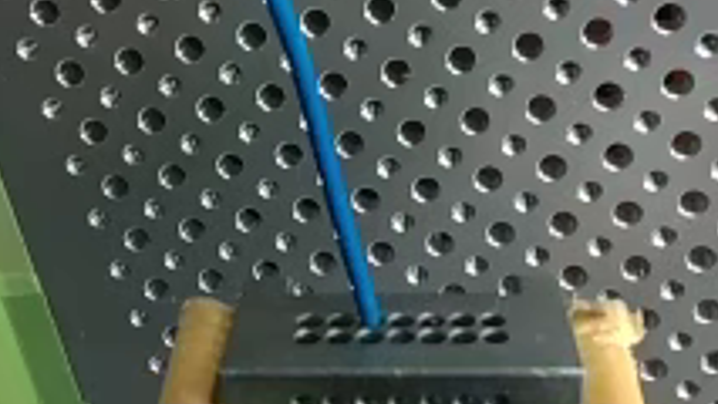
Between the surface at [615, 143] and the surface at [11, 361], the more distant from the lens is the surface at [11, 361].
Relative to the camera, the surface at [18, 38] sits at a depth of 314mm.
The estimated depth of the surface at [28, 345] from the camera is 369mm.
Measured from the camera, the surface at [15, 271] is 355mm away.
The camera is separated from the surface at [685, 35] by 287mm.
